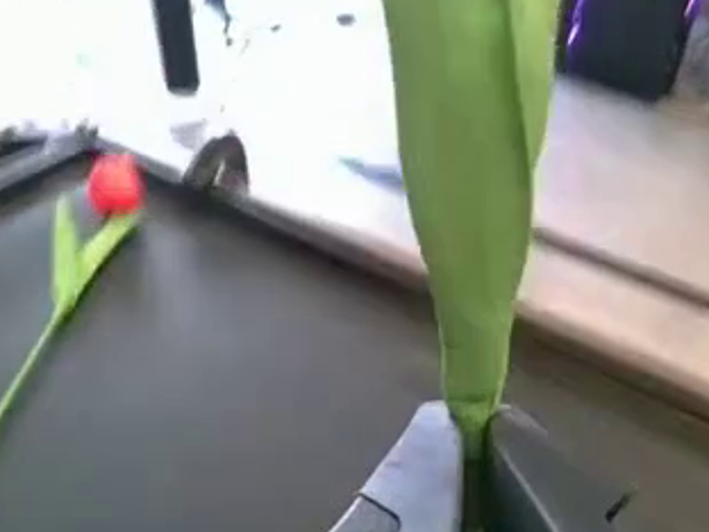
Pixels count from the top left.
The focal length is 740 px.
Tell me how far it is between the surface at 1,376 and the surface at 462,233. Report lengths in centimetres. 44.0 cm.
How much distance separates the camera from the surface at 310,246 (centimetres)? 57.4 cm.
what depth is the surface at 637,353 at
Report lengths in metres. 0.464 m.
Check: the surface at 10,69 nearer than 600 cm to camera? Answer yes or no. Yes.
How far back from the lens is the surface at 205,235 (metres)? 0.585 m.
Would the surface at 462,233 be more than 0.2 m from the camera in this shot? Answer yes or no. No.
